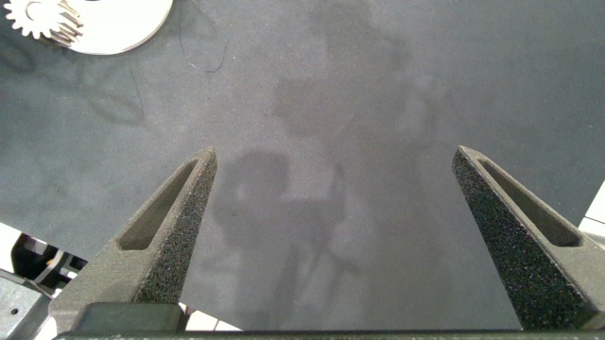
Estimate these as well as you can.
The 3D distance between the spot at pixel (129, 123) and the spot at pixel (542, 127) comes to 17.1 in.
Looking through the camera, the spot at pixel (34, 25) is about 9.5 in away.
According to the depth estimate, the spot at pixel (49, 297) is 13.5 in from the camera.
